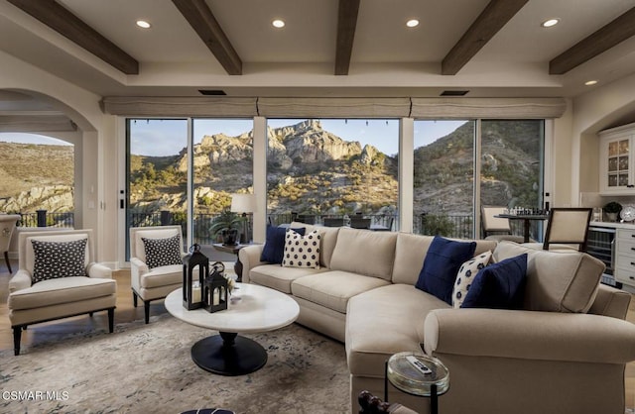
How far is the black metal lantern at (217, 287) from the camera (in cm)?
215.2
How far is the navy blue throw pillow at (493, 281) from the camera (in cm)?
165.6
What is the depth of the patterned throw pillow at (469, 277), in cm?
197.3
